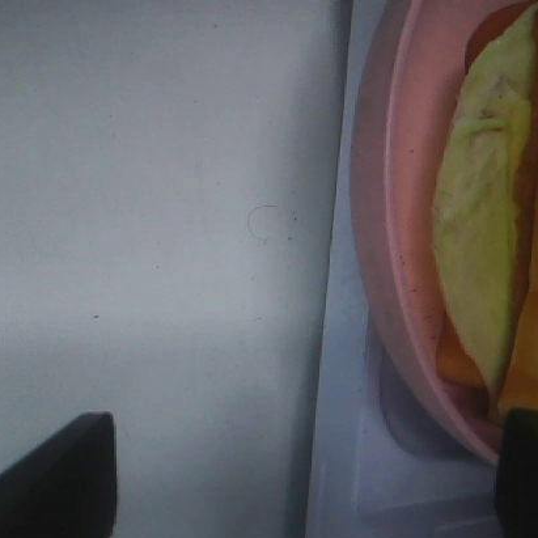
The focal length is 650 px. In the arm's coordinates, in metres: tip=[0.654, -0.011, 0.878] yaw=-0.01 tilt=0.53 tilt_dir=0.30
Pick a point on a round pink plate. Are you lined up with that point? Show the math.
Round pink plate: at (406, 170)
Where the gripper would land: (119, 311)
Error right in the image ≈ 0.086 m
Error up in the image ≈ 0.050 m
Image right, in the arm's axes = (cos(yaw), sin(yaw)) = (cos(-0.01), sin(-0.01)) = (1.000, -0.010)
Image up, in the arm's axes = (-sin(yaw), cos(yaw)) = (0.010, 1.000)
Move = error right × image right + error up × image up = 0.086 × (1.000, -0.010) + 0.050 × (0.010, 1.000) = (0.086, 0.049) m
New position = tip + move = (0.654, -0.011) + (0.086, 0.049) = (0.740, 0.038) m
Distance to move = √(0.086² + 0.049²) = 0.099 m
Lined up (within 0.02 m)? 0.099 ≥ 0.02, so no
